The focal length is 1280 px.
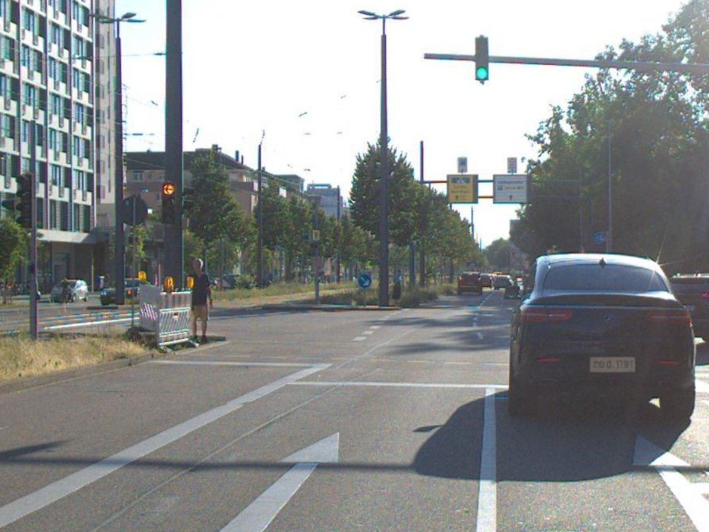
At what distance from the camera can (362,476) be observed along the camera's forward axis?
9.67 m

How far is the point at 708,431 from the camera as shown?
12359mm

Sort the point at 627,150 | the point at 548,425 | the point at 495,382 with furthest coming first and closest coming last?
the point at 627,150, the point at 495,382, the point at 548,425

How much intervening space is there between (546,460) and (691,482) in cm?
161

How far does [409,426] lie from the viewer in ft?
42.4

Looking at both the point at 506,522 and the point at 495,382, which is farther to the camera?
the point at 495,382

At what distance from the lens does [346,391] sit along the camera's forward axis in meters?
16.5

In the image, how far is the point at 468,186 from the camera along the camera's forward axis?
76.9m

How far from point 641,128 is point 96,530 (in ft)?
221

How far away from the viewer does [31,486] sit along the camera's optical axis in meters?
9.35

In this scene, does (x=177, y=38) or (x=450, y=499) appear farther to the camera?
(x=177, y=38)

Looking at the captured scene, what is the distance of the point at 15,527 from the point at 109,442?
390cm

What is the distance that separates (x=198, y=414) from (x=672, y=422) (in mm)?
5088

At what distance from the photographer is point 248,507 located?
8631 millimetres

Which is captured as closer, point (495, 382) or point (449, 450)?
point (449, 450)

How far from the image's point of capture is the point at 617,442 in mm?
11517

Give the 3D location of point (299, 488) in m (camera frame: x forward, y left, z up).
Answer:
(9.30, 0.39, -1.53)

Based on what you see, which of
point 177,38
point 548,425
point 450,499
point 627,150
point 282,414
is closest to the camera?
point 450,499

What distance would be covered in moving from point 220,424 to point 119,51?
47451mm

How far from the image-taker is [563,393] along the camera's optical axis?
44.4 ft

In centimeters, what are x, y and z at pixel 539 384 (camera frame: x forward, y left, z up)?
(1290, -188, -115)

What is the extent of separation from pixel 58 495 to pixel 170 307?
1605 cm

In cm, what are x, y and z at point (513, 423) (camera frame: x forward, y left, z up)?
(1306, -163, -155)
